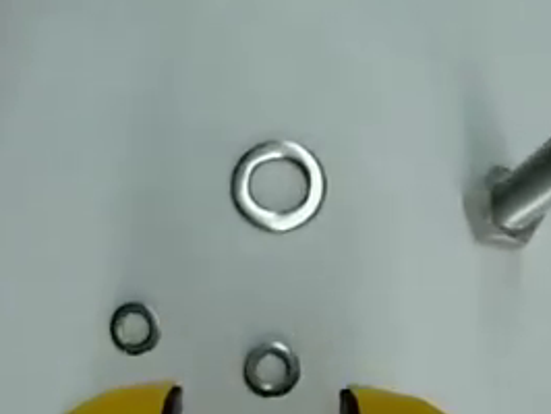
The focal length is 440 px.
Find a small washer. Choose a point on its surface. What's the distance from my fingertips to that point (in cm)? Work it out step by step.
Where the fingertips would meet: at (255, 400), depth ~ 12.5 cm
Small washer: at (274, 350), depth ~ 14.4 cm
Ahead = object depth - fingertip depth = 14.4 - 12.5 = 1.9 cm
Right of the fingertips ~ 0.7 cm
Down from the fingertips ~ -1.0 cm
Straight-line distance = sqrt(ahead**2 + right**2 + down**2) = sqrt(1.9**2 + 0.7**2 + (-1.0)**2) = 2.3 cm
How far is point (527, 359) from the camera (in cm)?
13.5
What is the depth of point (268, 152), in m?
0.168
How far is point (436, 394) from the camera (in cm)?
13.4
